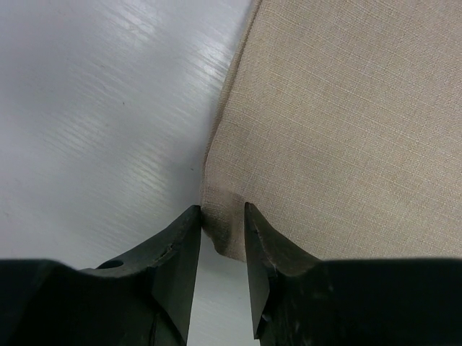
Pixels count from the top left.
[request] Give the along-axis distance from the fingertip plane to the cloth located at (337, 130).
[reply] ~35mm
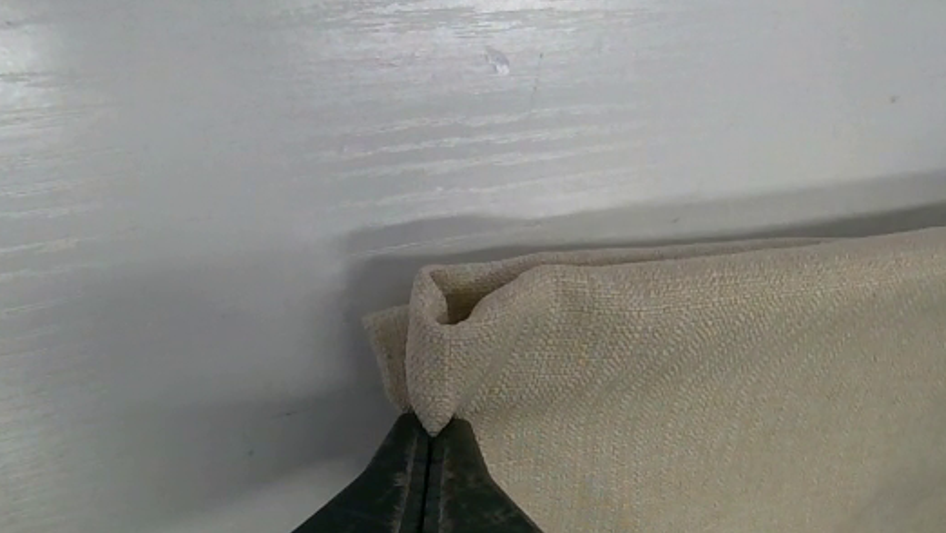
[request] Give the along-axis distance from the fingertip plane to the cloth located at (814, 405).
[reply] ~31mm
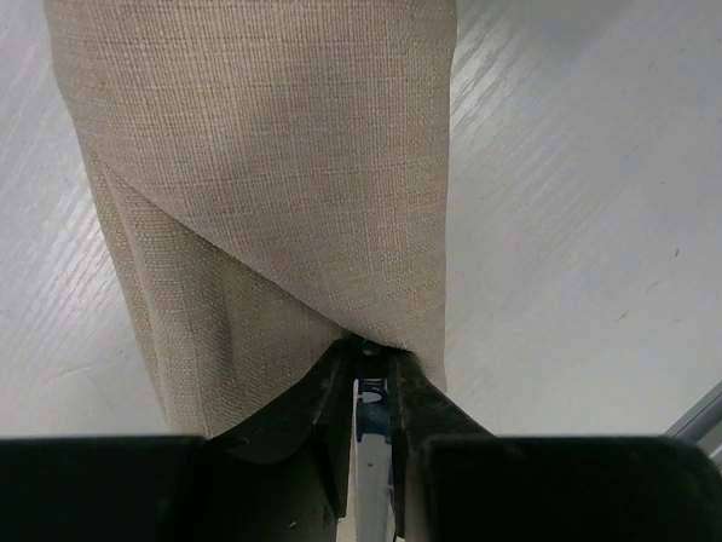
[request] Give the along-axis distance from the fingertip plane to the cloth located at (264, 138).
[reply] ~10mm
